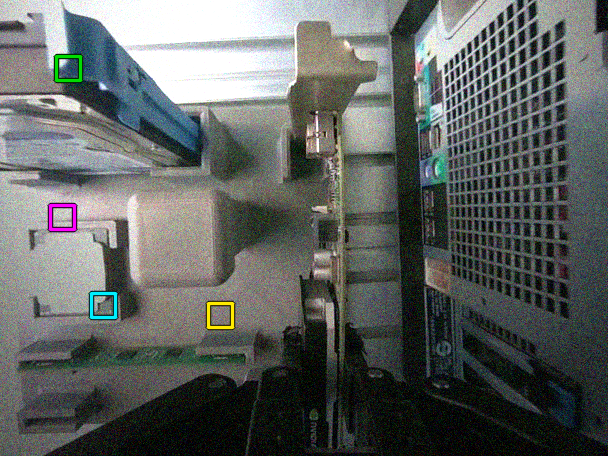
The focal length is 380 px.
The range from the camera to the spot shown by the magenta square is 24.3 cm.
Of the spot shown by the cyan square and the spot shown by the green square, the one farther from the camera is the spot shown by the cyan square.
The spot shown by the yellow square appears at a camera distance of 25.3 cm.
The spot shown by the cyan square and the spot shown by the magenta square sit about 6.5 cm from each other.
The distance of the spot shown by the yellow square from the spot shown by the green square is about 19.0 cm.
